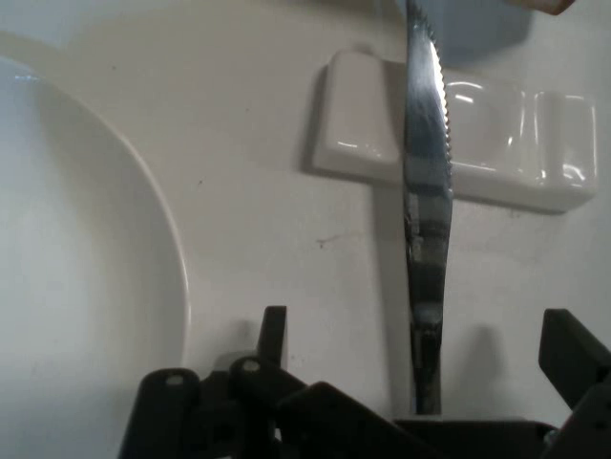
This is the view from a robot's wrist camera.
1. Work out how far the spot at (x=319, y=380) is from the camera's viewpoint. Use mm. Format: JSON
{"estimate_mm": 211}
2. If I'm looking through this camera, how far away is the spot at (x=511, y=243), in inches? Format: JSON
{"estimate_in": 9}
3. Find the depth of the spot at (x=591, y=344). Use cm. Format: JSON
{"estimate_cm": 15}
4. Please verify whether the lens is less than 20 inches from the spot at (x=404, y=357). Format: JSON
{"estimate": true}
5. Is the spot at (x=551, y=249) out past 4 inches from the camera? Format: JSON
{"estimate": true}
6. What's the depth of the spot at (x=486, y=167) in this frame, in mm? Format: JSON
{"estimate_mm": 207}
